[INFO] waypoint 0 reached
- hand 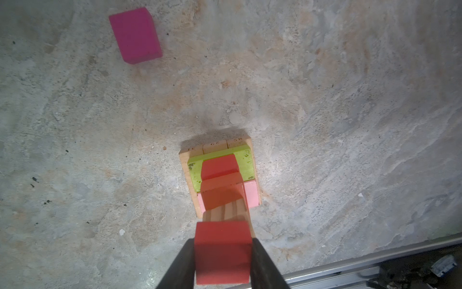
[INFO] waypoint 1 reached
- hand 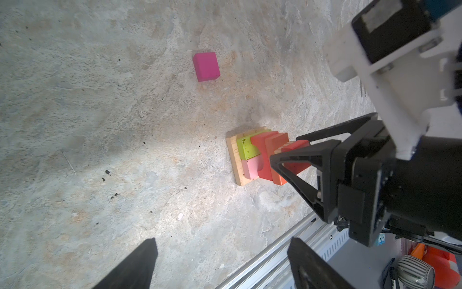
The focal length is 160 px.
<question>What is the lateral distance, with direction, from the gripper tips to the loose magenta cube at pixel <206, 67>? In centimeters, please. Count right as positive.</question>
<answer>-1.9</answer>
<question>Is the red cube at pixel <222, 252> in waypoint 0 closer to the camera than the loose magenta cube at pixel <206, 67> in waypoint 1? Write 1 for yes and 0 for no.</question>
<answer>1</answer>
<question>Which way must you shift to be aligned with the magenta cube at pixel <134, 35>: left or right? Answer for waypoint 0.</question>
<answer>left</answer>
